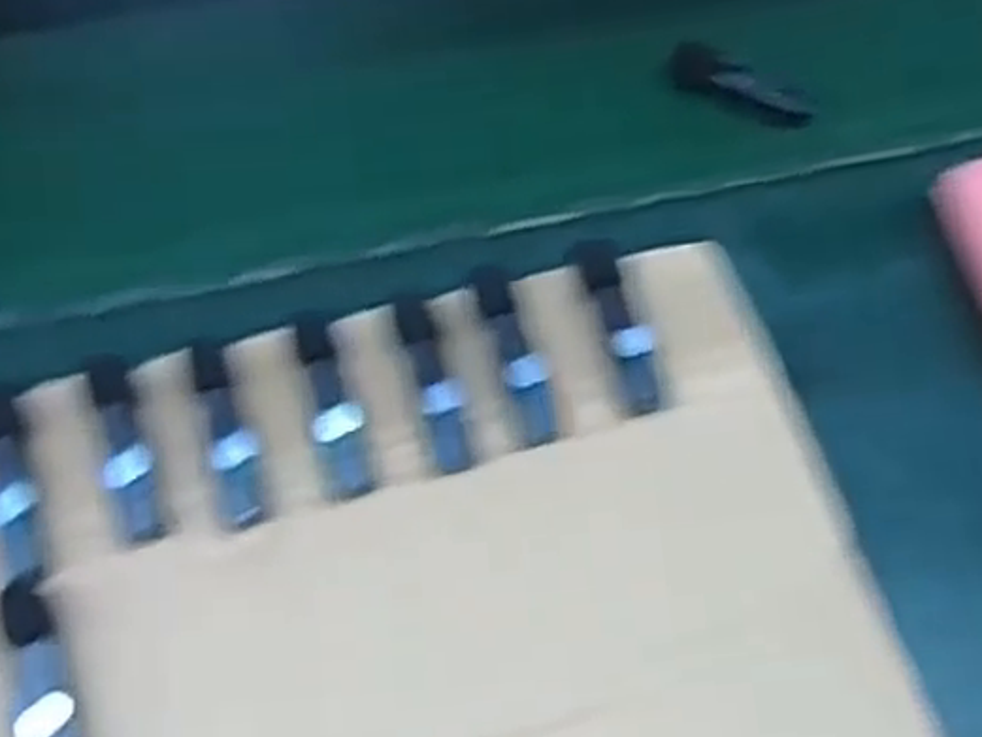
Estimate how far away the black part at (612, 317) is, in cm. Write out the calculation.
Opposite edges: (592, 239), (654, 412)
Actual size ≈ 6.2 cm
Size in pixels = √((654 - 592)² + (412 - 239)²) = 184 px
Focal length ≈ 1310 px
Distance from the camera = focal length · actual size / size in pixels = 1310 · 6.2 / 184 = 44.1 cm
